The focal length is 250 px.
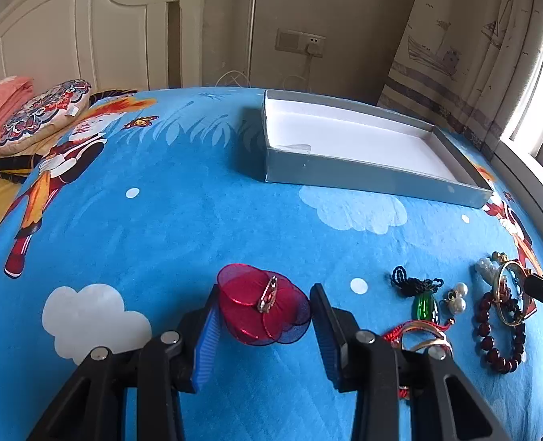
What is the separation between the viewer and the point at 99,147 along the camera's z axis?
0.229 metres

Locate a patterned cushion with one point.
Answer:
(44, 114)

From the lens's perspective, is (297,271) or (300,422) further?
(297,271)

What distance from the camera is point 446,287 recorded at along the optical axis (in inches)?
6.04

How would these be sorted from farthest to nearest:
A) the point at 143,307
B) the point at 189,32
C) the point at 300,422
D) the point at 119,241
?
the point at 189,32 > the point at 119,241 > the point at 143,307 > the point at 300,422

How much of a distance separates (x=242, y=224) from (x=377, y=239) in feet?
0.340

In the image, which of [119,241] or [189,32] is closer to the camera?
[119,241]

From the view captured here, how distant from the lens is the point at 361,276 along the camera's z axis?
15.5cm

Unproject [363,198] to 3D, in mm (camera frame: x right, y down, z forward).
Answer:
(82, -20, 210)

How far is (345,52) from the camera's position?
729 mm

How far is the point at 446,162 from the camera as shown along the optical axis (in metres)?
0.299

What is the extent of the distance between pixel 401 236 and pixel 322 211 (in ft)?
0.235

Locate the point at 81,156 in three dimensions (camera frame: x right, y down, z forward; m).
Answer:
(-0.220, -0.078, 0.216)

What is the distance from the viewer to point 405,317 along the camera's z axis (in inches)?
5.33

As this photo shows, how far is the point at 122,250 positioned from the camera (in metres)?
0.147

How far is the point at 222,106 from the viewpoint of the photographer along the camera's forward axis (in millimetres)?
308

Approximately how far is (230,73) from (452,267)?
0.809 metres

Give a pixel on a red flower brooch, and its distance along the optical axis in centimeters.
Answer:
(263, 309), 10.1 centimeters

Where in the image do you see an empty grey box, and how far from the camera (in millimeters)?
(369, 146), 282 millimeters

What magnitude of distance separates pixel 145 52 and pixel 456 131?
3.334ft
